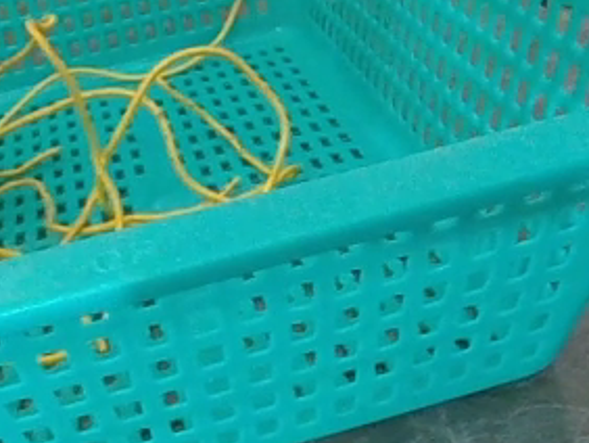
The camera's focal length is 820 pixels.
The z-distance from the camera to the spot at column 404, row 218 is 5.7 inches.
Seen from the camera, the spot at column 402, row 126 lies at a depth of 13.5 inches.
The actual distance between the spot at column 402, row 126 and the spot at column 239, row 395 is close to 7.1 inches.
